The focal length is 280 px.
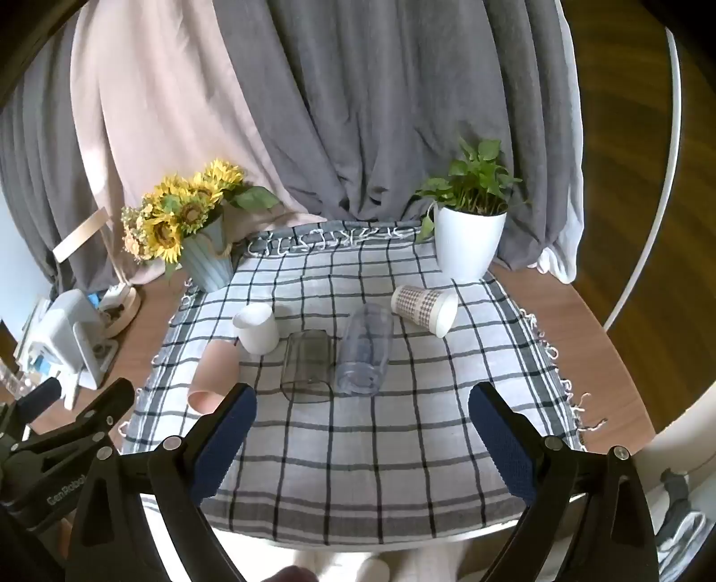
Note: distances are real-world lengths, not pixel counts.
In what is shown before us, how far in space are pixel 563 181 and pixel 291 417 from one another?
626 mm

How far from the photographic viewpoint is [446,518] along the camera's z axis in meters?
0.234

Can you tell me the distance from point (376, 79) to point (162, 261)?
2.440ft

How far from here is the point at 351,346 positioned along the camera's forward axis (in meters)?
0.431

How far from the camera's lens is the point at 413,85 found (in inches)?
16.90

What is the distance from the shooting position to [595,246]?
403 mm

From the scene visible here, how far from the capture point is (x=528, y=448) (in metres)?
0.060

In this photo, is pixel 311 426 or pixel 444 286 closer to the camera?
pixel 311 426

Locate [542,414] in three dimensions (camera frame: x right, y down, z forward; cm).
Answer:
(25.4, 15.0, 30.7)

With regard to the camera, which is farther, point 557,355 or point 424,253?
point 424,253

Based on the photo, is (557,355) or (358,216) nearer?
(557,355)

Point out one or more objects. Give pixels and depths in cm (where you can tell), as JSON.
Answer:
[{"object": "white plant pot", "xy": [468, 244], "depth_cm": 46.0}, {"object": "clear glass", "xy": [365, 352]}, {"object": "sunflower pot", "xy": [208, 258], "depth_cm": 51.0}, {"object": "smoky clear cup", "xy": [309, 365]}, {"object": "patterned paper cup", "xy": [425, 309], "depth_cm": 40.5}, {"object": "white cup", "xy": [256, 328], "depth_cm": 38.6}]

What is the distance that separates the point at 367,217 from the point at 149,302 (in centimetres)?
62.1

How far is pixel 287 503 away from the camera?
0.259 meters

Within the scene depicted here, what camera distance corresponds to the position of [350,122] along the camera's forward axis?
47.1cm

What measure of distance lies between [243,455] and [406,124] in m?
0.616

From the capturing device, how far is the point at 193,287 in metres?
0.595

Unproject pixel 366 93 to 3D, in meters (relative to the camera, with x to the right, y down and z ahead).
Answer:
(0.009, -0.434, 0.437)
